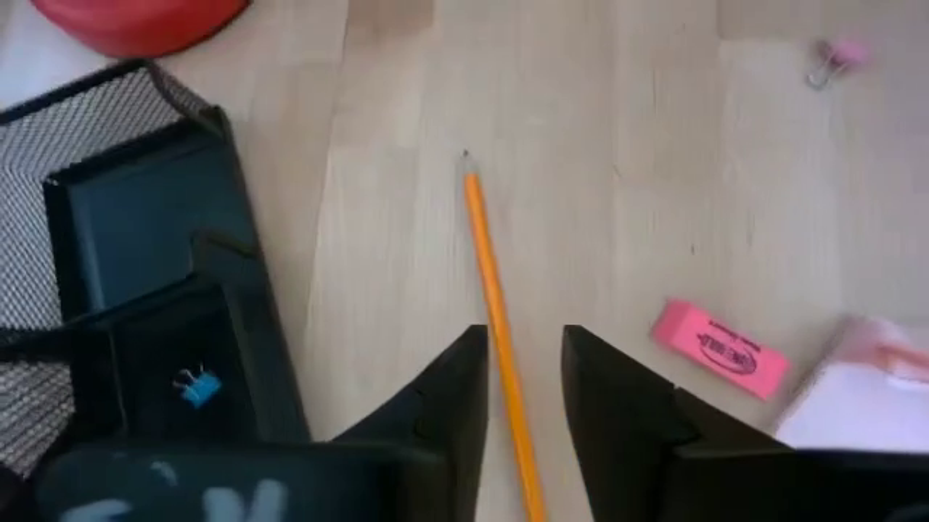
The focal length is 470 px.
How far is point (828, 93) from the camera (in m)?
0.22
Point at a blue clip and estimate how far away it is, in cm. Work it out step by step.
Position in the image: (201, 386)
Opposite edges: (182, 370), (209, 398)
Span in the image = √((209 − 182)² + (398 − 370)²) = 39 px
Real span ≈ 1.8 cm
Depth = focal length × real span ÷ span in the image = 470 × 1.8 ÷ 39 = 21.7 cm
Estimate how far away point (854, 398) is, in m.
0.18
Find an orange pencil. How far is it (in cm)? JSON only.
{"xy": [472, 183], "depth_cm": 22.4}
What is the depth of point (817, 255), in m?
0.20
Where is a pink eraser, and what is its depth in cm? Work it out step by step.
Position in the image: (688, 332)
Opposite edges: (709, 368), (730, 329)
Span in the image = √((730 − 709)² + (368 − 329)²) = 44 px
Real span ≈ 1.8 cm
Depth = focal length × real span ÷ span in the image = 470 × 1.8 ÷ 44 = 19.2 cm
